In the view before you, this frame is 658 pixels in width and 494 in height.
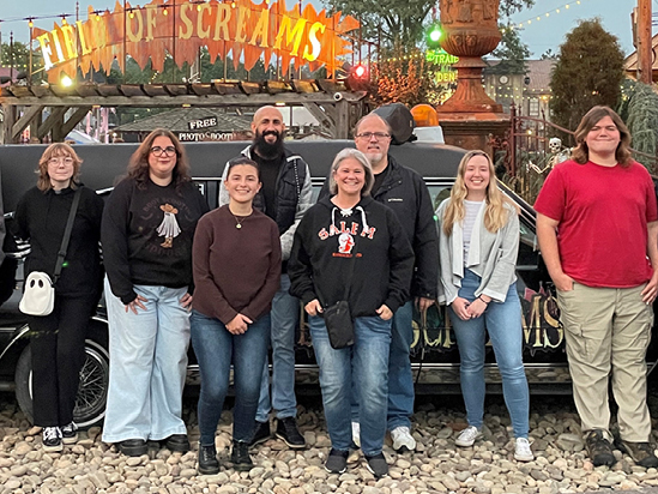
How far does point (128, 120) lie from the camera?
17.5m

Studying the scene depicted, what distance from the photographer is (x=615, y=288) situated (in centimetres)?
519

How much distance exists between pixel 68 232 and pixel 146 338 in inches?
26.6

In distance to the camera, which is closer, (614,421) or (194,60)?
(614,421)

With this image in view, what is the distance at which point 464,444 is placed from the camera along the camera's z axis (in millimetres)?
5515

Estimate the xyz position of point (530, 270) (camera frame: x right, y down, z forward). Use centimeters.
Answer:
(107, 12, 560)

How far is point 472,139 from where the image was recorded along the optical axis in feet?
37.9

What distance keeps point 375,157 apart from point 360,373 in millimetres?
1074

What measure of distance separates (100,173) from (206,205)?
671 millimetres

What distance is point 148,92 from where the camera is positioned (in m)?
8.74

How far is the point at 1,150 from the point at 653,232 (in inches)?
141

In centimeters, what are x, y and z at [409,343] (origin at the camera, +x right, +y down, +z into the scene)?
(41, 49, 540)

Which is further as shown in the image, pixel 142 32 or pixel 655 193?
pixel 142 32

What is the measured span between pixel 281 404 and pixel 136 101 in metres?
4.03

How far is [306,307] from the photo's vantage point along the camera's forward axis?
5005 millimetres

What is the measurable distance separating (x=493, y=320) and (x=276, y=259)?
3.88 ft

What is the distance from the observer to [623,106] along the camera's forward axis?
18.7 metres

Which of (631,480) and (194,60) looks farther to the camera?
(194,60)

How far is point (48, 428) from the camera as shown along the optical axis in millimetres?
5410

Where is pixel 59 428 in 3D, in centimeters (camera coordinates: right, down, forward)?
(-143, 95, 542)

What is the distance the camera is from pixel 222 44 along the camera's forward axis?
35.4ft
